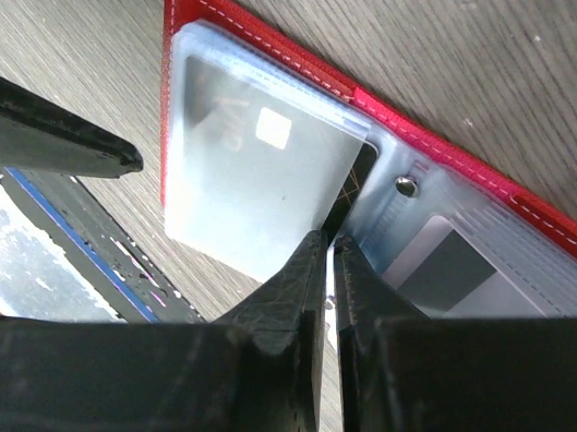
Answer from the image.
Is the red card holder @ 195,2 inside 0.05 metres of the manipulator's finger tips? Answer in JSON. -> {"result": false}
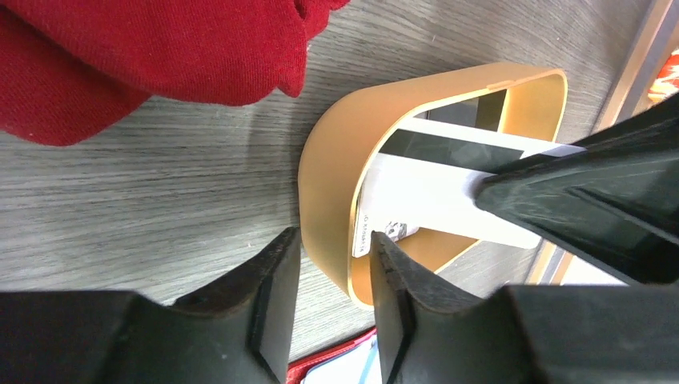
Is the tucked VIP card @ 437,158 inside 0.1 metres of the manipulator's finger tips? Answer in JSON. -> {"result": true}
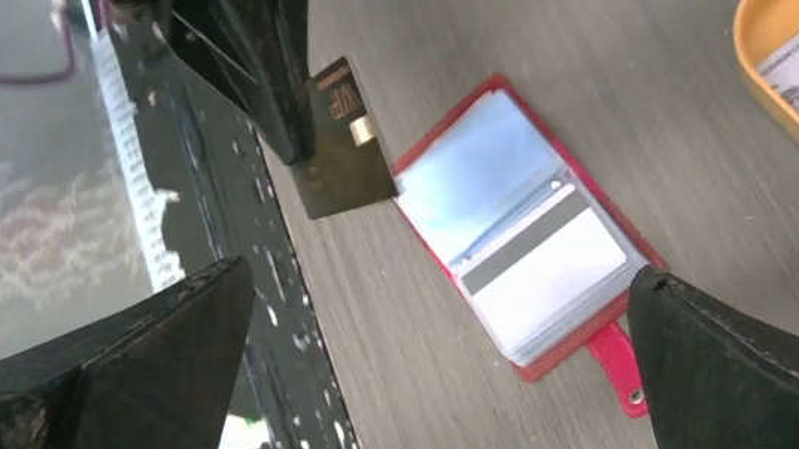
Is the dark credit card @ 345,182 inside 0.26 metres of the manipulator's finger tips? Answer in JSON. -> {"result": true}
